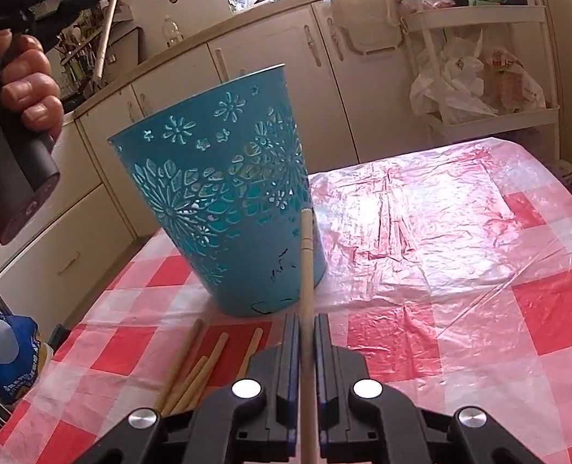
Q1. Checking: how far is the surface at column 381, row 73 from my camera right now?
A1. about 90.6 centimeters

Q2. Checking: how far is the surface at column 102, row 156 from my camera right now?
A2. about 132.9 centimeters

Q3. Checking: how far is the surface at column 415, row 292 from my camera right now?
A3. about 20.7 centimeters

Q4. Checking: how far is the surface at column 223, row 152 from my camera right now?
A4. about 17.8 centimeters

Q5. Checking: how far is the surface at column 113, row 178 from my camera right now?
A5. about 138.6 centimeters

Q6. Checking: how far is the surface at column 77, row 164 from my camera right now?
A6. about 126.0 centimeters

